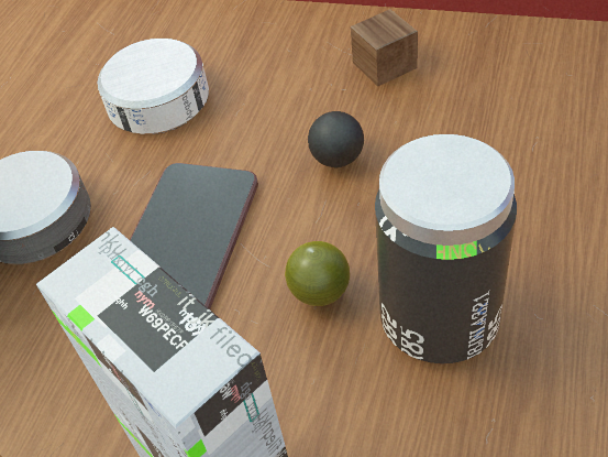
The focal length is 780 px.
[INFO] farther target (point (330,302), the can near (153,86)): can near (153,86)
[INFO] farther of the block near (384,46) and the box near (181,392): block
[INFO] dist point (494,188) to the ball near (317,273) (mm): 127
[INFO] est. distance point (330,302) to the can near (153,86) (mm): 234
